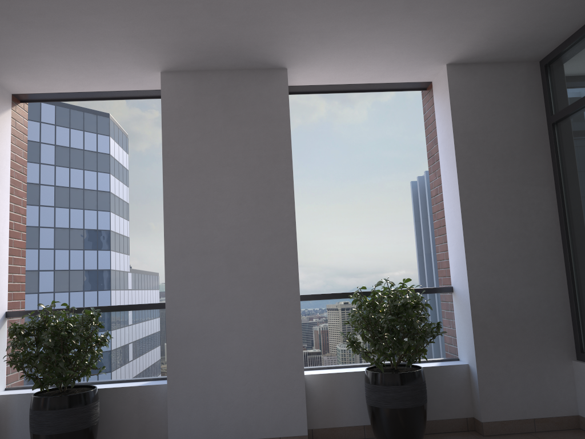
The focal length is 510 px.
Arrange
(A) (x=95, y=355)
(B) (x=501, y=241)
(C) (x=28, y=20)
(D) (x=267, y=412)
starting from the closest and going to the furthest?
1. (C) (x=28, y=20)
2. (A) (x=95, y=355)
3. (D) (x=267, y=412)
4. (B) (x=501, y=241)

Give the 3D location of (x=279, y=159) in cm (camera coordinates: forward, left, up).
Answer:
(394, 10, 46)

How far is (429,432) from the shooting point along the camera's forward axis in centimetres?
388

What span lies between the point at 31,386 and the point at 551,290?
13.5 feet

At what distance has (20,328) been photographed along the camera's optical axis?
342cm

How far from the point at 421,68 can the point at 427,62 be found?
0.12 metres

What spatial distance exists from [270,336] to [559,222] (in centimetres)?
244

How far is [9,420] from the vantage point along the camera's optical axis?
3.72m

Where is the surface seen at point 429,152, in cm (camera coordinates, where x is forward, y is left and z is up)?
(464, -125, 61)

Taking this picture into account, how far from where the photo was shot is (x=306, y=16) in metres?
3.28

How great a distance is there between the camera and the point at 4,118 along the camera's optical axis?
13.5 ft

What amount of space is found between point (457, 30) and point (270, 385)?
2877mm

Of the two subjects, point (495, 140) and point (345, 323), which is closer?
point (345, 323)

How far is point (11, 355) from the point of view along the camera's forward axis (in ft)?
11.1

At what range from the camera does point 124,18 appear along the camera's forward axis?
3.19 m

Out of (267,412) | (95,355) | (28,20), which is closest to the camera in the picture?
(28,20)

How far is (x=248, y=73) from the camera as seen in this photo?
402 cm

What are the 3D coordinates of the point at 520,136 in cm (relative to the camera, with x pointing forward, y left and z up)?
(409, -184, 67)

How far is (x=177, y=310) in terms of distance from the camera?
3746 mm

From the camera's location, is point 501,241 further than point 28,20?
Yes

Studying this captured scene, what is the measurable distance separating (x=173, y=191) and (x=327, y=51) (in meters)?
1.57

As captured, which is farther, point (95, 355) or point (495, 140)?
point (495, 140)

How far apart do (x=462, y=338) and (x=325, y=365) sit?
112cm
